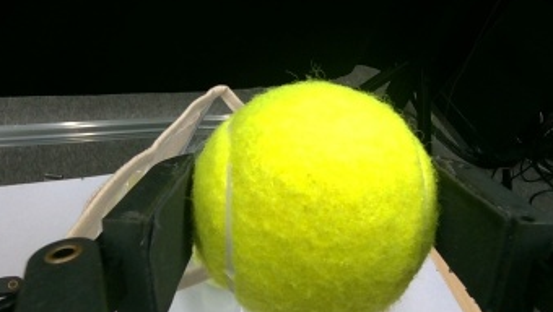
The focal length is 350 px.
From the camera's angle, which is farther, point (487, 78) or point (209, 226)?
point (487, 78)

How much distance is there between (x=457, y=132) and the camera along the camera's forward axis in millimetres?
1559

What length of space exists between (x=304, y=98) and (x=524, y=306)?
0.201 feet

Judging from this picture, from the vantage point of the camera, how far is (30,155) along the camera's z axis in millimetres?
1201

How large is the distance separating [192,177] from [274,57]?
4.442 ft

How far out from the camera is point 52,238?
34.8cm

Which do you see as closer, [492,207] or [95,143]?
[492,207]

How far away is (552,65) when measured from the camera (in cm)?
116.2

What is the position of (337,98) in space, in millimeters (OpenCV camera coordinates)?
(14, -13, 81)

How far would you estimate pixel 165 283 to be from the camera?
0.239 ft

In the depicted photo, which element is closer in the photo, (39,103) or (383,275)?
(383,275)

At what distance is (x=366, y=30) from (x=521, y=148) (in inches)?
32.89

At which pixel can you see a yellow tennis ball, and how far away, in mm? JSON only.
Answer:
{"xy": [314, 189], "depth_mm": 69}

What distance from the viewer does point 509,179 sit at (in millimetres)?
1484

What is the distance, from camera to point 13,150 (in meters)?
1.20

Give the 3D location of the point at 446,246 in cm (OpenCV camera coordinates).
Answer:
(4.2, 2.2, 8.6)

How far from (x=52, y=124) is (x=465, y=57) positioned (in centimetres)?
152.7

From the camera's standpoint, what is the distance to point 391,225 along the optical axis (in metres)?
0.07
